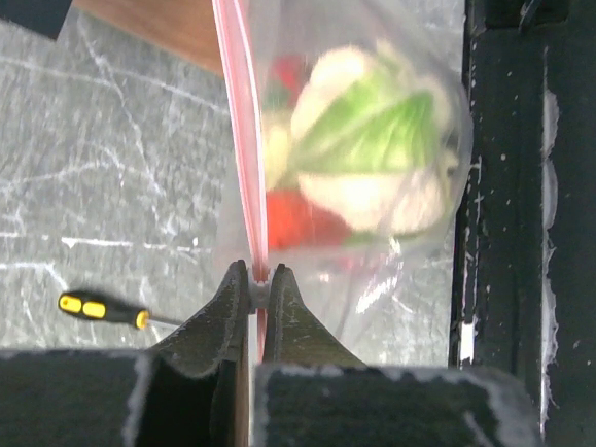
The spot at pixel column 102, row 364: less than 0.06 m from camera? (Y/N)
Y
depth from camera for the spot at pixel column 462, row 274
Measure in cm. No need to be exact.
39 cm
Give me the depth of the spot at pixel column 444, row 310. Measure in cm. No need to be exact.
39 cm
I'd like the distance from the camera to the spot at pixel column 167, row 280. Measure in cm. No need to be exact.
46 cm
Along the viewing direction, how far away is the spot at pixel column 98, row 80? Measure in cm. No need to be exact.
55 cm
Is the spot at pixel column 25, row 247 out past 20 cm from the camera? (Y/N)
Y
